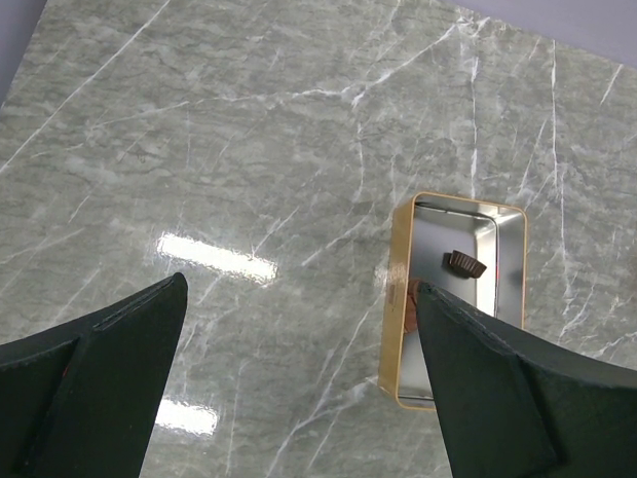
1. depth of the spot at x=489, y=34
[A] 16 cm [B] 80 cm [C] 46 cm [D] 27 cm
[C]
2. What's the length of the vector from the spot at x=509, y=13 to the tin at pixel x=402, y=300?
[A] 80 cm [B] 37 cm
[B]
3. Give me the depth of the tin at pixel x=402, y=300.
[A] 174 cm [B] 36 cm [C] 79 cm
[B]
4. i need the depth for the spot at x=509, y=13
[A] 47 cm [B] 21 cm [C] 68 cm [D] 32 cm
[A]
